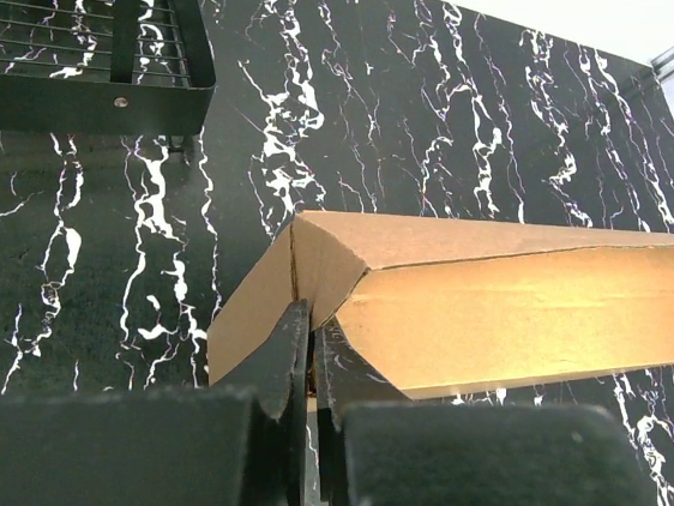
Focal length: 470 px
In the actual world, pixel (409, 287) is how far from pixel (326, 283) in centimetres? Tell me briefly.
Around 5.5 cm, point to point.
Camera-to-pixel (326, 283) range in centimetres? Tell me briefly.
Approximately 13.2 cm.
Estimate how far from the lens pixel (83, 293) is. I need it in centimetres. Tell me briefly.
About 29.2 cm.
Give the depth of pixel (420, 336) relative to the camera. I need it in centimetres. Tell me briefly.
Depth: 17.2 cm.
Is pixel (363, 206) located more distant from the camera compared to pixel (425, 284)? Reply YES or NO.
YES
